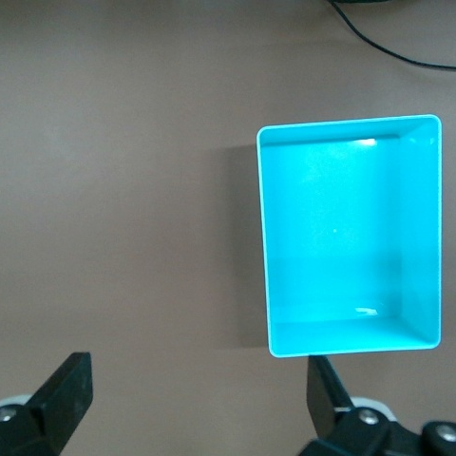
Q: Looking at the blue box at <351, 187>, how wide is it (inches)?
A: 10.1
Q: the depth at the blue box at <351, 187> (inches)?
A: 23.1
